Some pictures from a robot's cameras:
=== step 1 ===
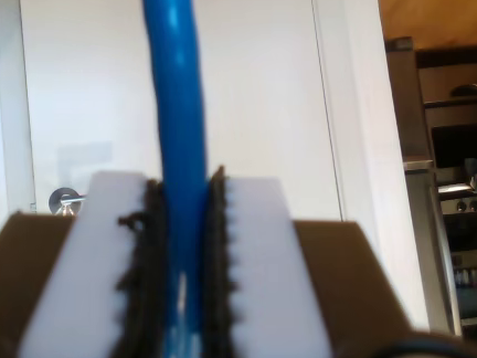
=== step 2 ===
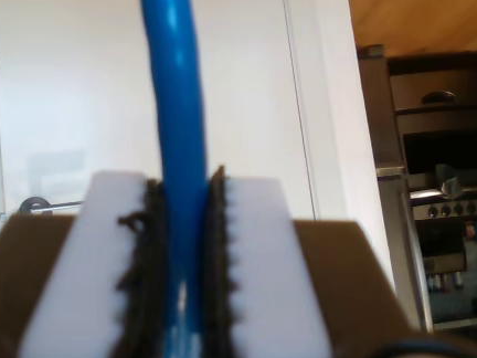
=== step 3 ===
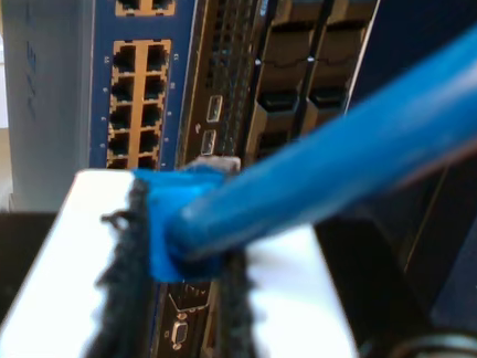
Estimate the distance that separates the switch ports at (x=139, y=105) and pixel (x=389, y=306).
0.24 m.
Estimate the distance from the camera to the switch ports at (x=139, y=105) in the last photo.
0.30 m.
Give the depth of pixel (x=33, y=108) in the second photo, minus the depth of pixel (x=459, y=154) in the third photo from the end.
-2.15 m.
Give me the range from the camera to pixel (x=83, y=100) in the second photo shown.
1.55 m.
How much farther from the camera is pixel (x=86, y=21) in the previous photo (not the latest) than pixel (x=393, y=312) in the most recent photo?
1.51 m.
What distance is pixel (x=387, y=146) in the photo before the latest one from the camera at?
3.47 m.
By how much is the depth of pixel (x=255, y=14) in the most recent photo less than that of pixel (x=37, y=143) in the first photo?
1.23 m.
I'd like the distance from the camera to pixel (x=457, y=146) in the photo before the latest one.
3.67 m.
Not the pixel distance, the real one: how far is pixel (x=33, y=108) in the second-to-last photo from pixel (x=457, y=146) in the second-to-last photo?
2.70 m.
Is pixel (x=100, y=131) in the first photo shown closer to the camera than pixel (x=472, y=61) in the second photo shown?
Yes.
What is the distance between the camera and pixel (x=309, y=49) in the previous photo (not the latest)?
1.71 m.
